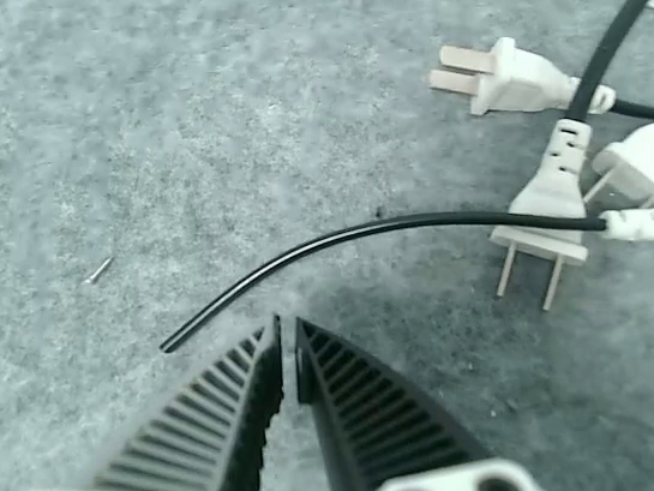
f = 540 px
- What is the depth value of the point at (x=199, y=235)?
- ~167 millimetres.
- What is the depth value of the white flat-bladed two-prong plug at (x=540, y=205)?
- ~146 millimetres.
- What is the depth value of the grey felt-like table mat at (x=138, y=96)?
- ~183 millimetres.
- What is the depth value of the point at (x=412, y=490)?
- ~72 millimetres.
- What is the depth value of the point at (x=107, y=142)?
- ~180 millimetres.
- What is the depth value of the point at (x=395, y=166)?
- ~166 millimetres.
